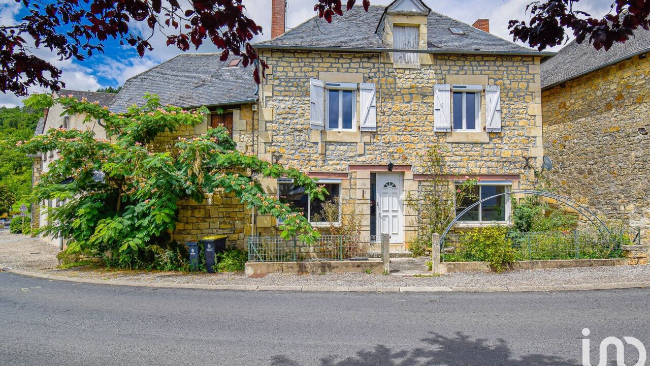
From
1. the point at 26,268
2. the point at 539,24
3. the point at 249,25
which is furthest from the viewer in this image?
the point at 26,268

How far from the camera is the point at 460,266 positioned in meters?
8.37

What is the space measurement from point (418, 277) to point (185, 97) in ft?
28.9

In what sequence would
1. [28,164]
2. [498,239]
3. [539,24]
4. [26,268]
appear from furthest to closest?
[28,164], [26,268], [498,239], [539,24]

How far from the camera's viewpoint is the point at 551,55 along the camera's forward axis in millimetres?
11047

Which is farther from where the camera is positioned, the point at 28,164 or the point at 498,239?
the point at 28,164

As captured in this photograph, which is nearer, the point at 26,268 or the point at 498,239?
the point at 498,239

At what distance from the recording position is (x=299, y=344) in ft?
14.6

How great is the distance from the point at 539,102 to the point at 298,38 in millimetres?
7315

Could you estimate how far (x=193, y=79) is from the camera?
13.2 m

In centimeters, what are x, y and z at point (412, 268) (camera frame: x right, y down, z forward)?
(210, 205, 895)

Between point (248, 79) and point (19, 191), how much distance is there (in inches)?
1154

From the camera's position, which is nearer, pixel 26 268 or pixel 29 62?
pixel 29 62

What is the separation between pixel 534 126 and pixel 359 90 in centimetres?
530

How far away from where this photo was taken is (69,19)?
286 cm

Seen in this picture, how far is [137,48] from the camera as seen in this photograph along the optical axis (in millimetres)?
3064

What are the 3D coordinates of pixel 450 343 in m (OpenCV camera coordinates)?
(1.49, 1.90, 4.41)

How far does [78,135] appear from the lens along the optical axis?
9383 mm

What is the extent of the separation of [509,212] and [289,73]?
24.7 ft

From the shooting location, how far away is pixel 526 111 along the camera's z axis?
1104 cm

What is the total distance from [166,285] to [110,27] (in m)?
6.45

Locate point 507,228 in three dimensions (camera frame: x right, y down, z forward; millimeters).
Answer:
(4686, 1170, 9609)

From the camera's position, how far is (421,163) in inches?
423
